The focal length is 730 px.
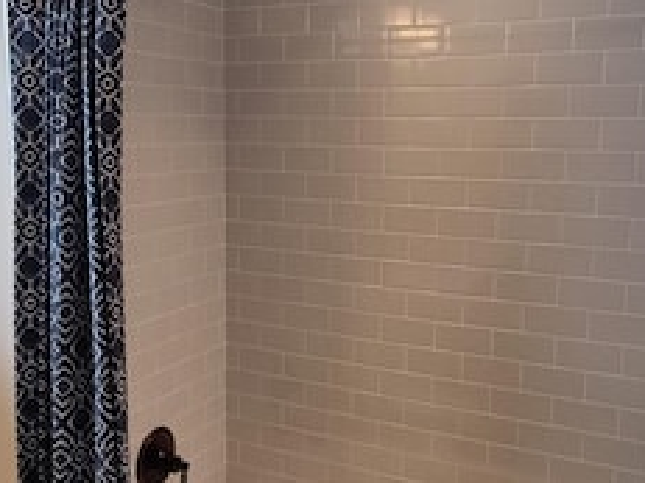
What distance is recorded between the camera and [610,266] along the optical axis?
6.28 ft

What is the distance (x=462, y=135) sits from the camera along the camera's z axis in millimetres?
2006

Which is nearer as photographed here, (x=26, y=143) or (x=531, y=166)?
(x=26, y=143)

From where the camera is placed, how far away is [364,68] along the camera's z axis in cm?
208

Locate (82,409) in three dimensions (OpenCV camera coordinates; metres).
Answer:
(-0.53, 0.36, 1.58)

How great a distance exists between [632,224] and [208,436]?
55.4 inches

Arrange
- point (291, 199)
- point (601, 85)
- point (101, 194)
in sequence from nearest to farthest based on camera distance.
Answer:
point (101, 194)
point (601, 85)
point (291, 199)

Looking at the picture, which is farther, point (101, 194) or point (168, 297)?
point (168, 297)

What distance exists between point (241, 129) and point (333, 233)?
434mm

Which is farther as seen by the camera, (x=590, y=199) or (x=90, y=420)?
(x=590, y=199)

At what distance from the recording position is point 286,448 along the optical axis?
7.72 ft

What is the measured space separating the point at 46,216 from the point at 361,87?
97 centimetres

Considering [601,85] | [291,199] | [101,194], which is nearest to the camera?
[101,194]

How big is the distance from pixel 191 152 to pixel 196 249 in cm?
30

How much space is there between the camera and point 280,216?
2245mm

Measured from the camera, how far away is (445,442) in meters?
2.14

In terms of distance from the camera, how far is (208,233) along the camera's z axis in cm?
224

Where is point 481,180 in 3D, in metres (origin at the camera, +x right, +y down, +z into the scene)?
(0.43, -0.17, 2.00)

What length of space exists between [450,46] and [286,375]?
3.64 ft

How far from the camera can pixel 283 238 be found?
225cm

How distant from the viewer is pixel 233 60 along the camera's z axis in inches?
88.1

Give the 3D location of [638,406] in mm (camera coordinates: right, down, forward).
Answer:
(807, 422, 1921)

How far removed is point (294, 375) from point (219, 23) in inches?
43.8
